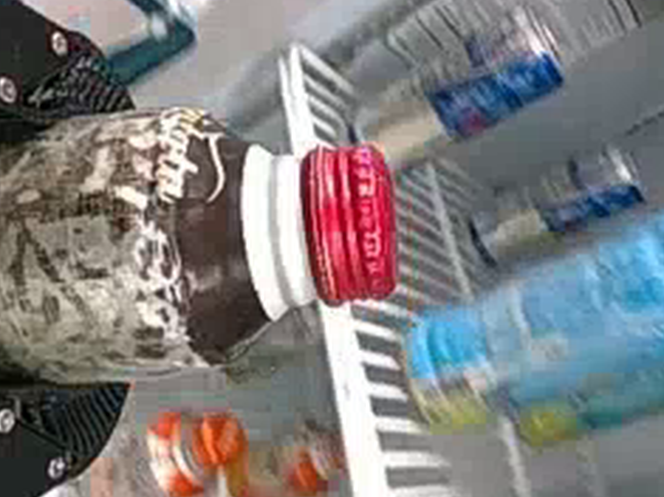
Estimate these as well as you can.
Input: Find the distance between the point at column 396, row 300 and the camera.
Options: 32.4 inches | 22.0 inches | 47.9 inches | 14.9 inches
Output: 14.9 inches
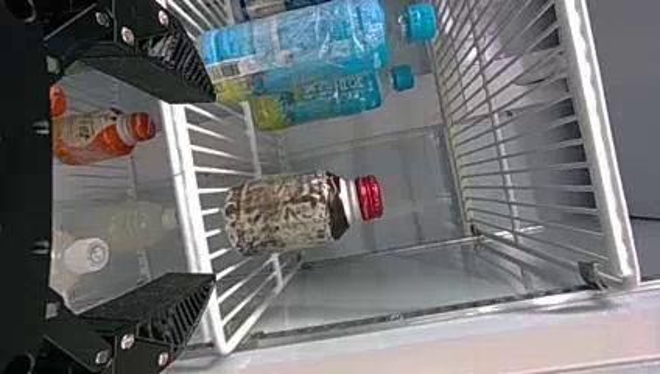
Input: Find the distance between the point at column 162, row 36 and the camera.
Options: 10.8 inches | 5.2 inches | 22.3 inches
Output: 5.2 inches
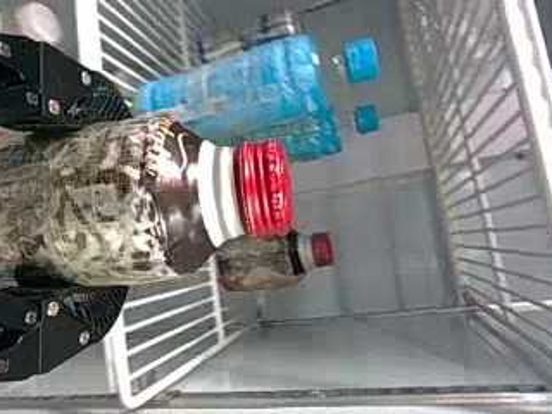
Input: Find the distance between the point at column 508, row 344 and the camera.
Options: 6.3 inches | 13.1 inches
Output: 13.1 inches
